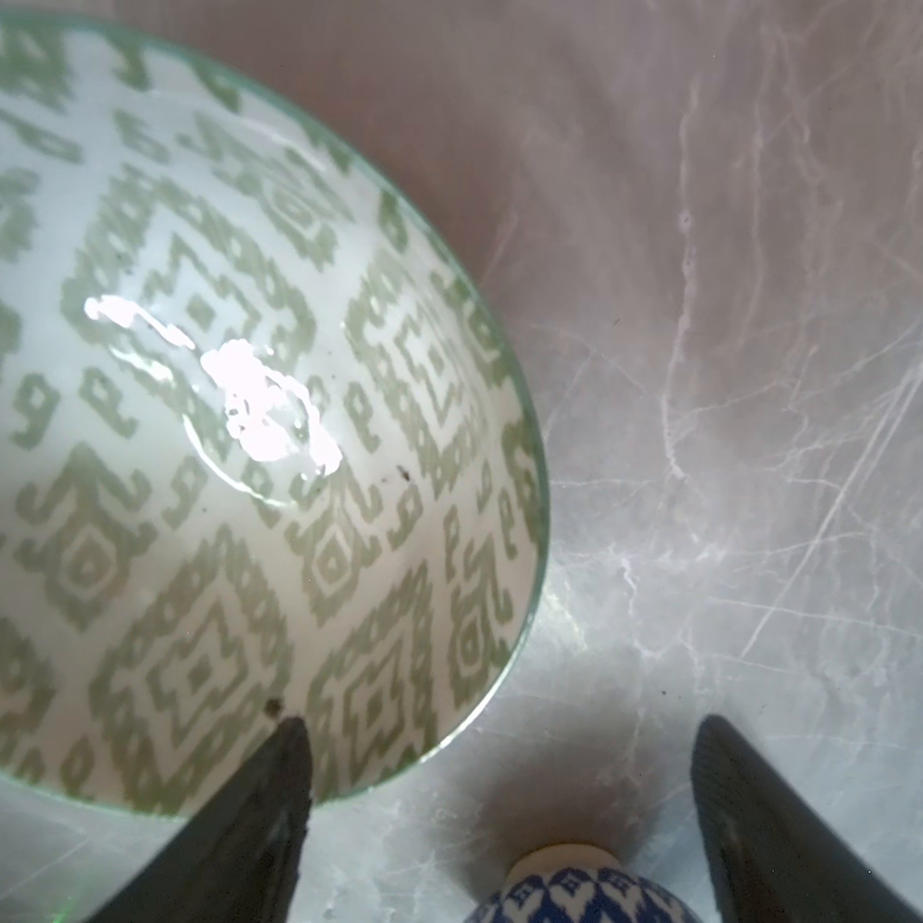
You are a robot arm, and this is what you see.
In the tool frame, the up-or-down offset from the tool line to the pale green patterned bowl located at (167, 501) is 29mm up.
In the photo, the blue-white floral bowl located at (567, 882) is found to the right of the gripper.
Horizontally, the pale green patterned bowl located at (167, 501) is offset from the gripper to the left.
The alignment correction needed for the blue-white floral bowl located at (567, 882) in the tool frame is 22mm right and 107mm down.
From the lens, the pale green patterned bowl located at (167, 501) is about 111mm away.
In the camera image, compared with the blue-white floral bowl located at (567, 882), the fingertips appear higher.
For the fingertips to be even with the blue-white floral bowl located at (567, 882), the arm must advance 31mm.
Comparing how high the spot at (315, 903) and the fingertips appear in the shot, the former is lower.
